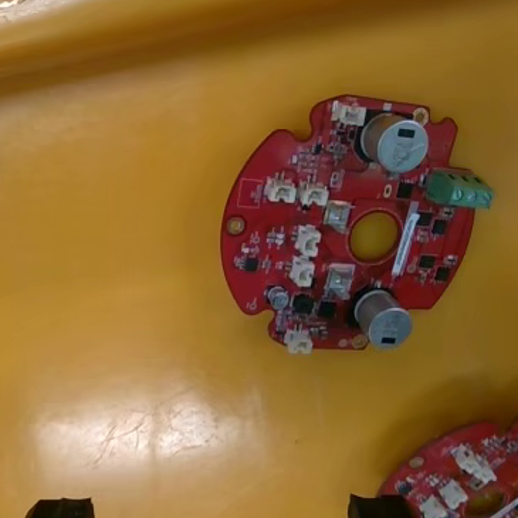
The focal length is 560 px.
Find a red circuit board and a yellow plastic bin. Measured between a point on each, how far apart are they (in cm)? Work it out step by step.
Red circuit board: pixel (259, 244), depth ≈ 18.7 cm
Yellow plastic bin: pixel (81, 77), depth ≈ 18.0 cm
Difference across the image ≈ 7.9 cm
Depth difference = 18.7 - 18.0 = 0.7 cm
Straight-line distance = sqrt(difference across the image^2 + depth difference^2) = sqrt(7.9^2 + 0.7^2) = 7.9 cm
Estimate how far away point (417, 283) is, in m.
0.205
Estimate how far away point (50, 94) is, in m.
0.182
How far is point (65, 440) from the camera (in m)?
0.234
